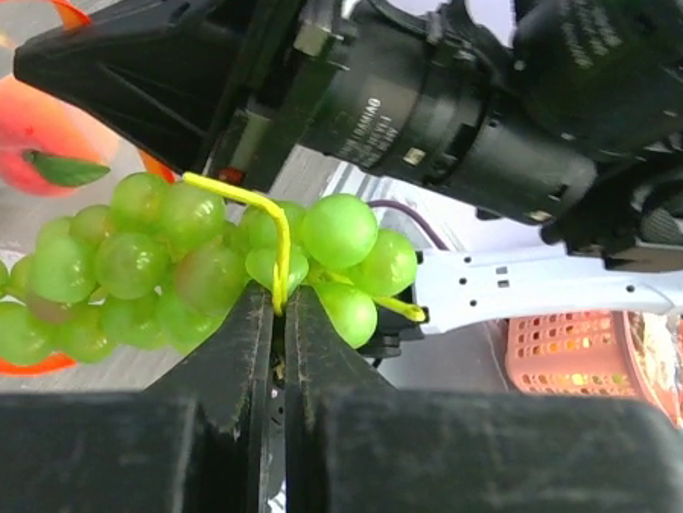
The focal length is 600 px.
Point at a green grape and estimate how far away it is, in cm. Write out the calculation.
Position in the image: (139, 267)
Edges: (95, 266), (171, 266)
Size in pixels = 171 - 95 = 76 px
Actual size ≈ 2.2 cm
Depth = focal length * actual size / size in pixels = 600 * 2.2 / 76 = 17.4 cm
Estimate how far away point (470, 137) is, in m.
0.20
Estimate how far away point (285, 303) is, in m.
0.13
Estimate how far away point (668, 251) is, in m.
0.22
